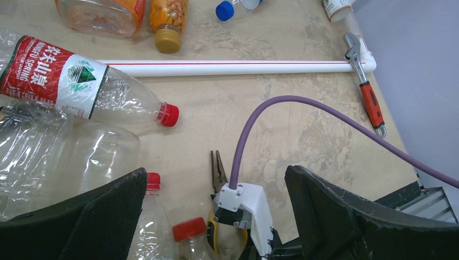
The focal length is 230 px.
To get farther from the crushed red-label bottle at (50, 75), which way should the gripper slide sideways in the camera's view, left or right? right
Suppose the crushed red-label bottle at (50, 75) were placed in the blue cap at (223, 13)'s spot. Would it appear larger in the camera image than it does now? no
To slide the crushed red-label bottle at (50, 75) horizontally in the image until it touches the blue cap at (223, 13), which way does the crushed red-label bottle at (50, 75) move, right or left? right
